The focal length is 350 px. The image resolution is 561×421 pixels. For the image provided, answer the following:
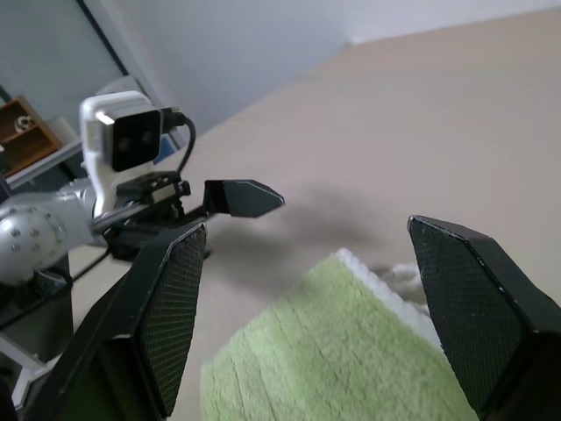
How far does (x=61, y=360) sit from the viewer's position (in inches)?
2.16

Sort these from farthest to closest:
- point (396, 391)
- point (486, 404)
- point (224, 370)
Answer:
1. point (224, 370)
2. point (396, 391)
3. point (486, 404)

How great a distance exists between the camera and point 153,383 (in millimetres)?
63

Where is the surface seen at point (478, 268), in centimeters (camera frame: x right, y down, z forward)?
(4.1, 1.2, 6.9)

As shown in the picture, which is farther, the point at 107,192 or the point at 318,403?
the point at 107,192

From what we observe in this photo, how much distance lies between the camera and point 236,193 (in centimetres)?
24.2

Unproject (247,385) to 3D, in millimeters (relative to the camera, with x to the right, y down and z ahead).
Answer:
(-16, 101, 197)

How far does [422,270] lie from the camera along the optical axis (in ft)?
0.316

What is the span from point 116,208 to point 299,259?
0.140 meters

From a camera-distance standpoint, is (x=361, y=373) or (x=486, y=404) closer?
(x=486, y=404)

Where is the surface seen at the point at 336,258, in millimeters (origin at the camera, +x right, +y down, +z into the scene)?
(43, 34, 247)

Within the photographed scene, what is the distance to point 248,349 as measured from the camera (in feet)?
0.708

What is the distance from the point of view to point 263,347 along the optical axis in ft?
0.693

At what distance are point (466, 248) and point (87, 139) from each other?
0.762ft

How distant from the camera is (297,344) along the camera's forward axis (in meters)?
0.202

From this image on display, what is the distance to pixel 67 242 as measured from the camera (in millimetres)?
282

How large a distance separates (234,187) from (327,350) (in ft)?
0.399

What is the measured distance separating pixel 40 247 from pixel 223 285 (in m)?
0.145

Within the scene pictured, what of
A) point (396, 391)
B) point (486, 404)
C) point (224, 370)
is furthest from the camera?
point (224, 370)

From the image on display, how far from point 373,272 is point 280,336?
0.072 metres

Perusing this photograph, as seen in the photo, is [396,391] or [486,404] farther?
[396,391]

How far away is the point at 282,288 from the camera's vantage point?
0.824 feet

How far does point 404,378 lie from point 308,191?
0.215 metres
